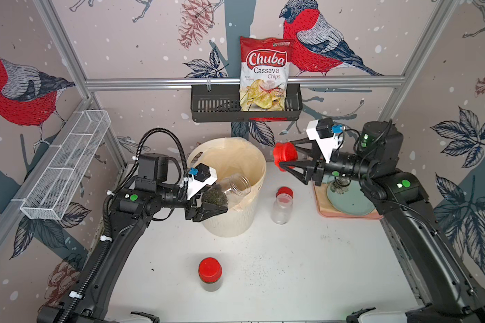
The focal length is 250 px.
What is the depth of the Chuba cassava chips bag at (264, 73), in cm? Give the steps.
Physical size ≈ 17.1 cm
Opposite edges: (239, 73), (288, 73)
Size in pixels = 288 - 239 = 49 px
Distance = focal length · physical size / size in pixels = 250 · 17.1 / 49 = 87.2 cm
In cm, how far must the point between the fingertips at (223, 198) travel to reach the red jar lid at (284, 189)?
52.9
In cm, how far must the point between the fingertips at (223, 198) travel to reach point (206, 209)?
8.4
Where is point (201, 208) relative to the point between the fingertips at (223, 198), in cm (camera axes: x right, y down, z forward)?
-5.0, 2.0, -7.4
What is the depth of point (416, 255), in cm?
44.0
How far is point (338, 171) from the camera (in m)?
0.542
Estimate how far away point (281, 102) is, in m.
0.914
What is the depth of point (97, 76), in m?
0.960
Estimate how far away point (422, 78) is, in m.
0.904
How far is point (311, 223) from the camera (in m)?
1.017
